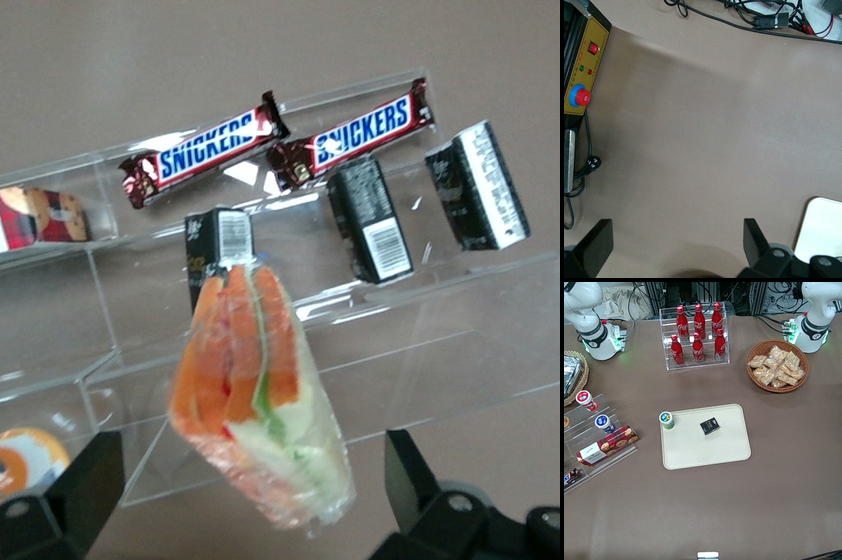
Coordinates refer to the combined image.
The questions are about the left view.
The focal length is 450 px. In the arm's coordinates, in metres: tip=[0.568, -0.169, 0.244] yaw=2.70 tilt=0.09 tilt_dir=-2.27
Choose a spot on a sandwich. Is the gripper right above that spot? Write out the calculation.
Sandwich: at (252, 392)
Going straight down, the gripper lands at: (258, 432)
Error right in the image ≈ -0.002 m
Error up in the image ≈ 0.013 m
Image right, in the arm's axes = (cos(yaw), sin(yaw)) = (cos(2.70), sin(2.70)) = (-0.904, 0.427)
Image up, in the arm's axes = (-sin(yaw), cos(yaw)) = (-0.427, -0.904)
Move = error right × image right + error up × image up = -0.002 × (-0.904, 0.427) + 0.013 × (-0.427, -0.904) = (-0.004, -0.013) m
Goal = tip + move = (0.568, -0.169) + (-0.004, -0.013) = (0.564, -0.182) m
Distance to move = √((-0.004)² + (-0.013)²) = 0.014 m
Lined up (within 0.02 m)? 0.014 < 0.02, so yes
